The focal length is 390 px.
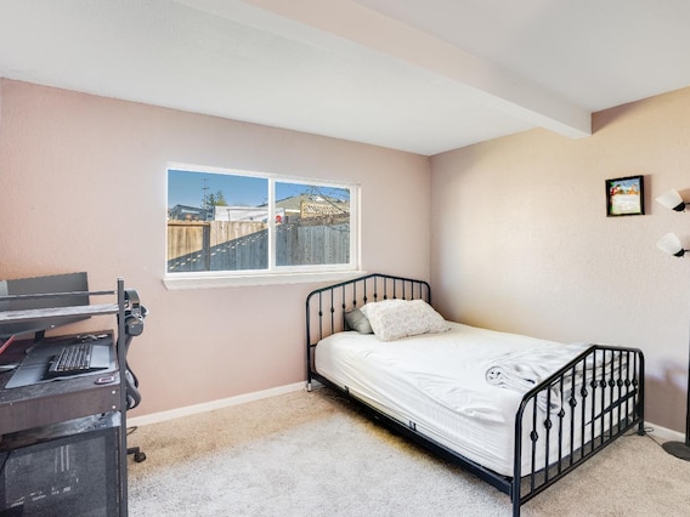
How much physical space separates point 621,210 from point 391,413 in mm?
2199

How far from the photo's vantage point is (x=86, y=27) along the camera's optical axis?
1853 mm

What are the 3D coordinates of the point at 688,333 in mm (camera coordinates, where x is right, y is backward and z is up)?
(2254, -2469, -490)

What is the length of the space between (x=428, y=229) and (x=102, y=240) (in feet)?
10.2

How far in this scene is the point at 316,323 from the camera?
363 cm

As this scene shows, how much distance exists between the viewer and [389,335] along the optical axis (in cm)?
321

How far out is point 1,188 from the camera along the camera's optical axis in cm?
241

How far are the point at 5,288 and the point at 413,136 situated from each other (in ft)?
10.3

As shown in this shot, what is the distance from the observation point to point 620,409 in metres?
2.43

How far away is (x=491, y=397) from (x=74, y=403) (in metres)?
1.80

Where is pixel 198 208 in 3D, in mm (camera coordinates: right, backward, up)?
(-1191, -3185, 411)

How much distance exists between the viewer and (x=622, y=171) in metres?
2.76

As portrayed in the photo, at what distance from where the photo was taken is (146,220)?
112 inches

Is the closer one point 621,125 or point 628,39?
point 628,39

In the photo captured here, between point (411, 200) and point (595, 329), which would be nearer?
point (595, 329)

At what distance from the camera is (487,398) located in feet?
6.31

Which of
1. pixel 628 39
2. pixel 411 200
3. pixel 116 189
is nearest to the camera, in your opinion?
pixel 628 39

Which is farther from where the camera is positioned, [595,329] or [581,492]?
[595,329]

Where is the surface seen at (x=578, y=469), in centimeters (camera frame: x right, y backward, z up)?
(137, -222, -123)

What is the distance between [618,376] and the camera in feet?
7.79

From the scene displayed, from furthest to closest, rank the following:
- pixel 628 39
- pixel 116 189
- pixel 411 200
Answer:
pixel 411 200
pixel 116 189
pixel 628 39

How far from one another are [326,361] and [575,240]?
7.43 ft

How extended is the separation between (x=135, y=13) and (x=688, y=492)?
141 inches
